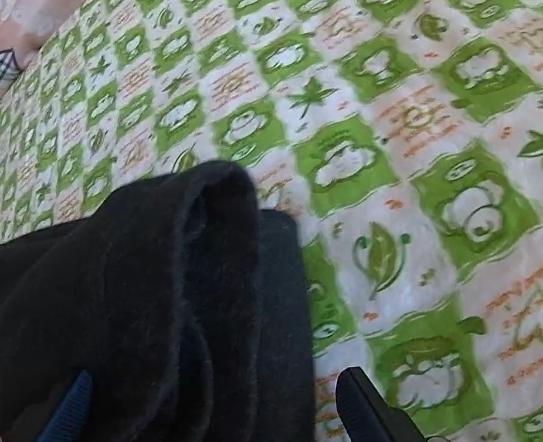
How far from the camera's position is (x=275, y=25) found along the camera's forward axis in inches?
9.20

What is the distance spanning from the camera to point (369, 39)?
0.19m

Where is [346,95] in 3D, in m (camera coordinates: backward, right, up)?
(-0.177, 0.040, 0.065)

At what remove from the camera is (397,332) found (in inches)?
4.71

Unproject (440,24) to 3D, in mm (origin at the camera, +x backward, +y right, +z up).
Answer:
(-161, 96, 110)

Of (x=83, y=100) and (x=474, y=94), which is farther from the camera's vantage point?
(x=83, y=100)

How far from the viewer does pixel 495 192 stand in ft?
0.38

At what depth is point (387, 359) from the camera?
0.385 feet

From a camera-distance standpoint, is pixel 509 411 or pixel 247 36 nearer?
pixel 509 411

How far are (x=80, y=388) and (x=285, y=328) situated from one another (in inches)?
2.95

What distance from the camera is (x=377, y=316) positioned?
126mm

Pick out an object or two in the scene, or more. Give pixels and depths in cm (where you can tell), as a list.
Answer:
- black fleece pants (147,356)
- green frog-print checked bedsheet (481,179): 12.2 cm

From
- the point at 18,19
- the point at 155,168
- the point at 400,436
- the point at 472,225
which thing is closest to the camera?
the point at 400,436

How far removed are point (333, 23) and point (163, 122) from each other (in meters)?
0.13

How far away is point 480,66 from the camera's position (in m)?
0.14

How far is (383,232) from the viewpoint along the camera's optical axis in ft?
0.45

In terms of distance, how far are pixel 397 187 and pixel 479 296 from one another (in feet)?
0.18

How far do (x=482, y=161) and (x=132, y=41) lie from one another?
315 millimetres
